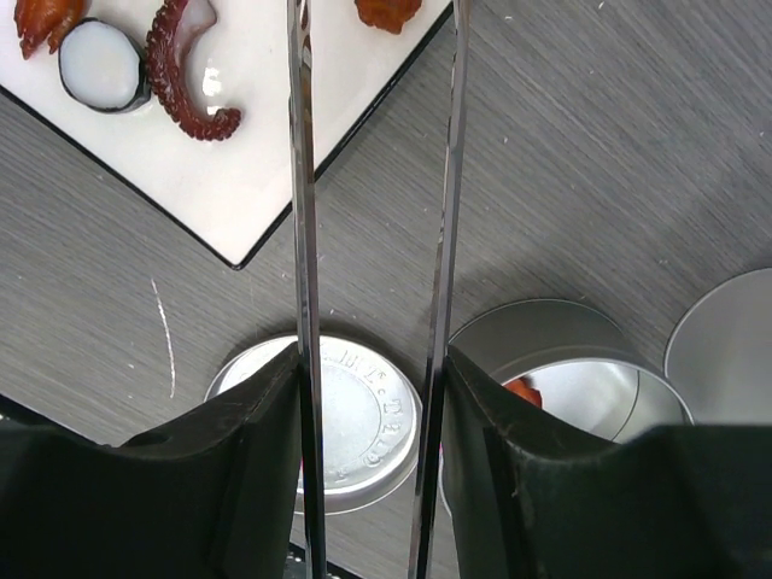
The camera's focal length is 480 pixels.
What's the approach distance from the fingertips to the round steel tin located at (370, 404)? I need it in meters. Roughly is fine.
0.06m
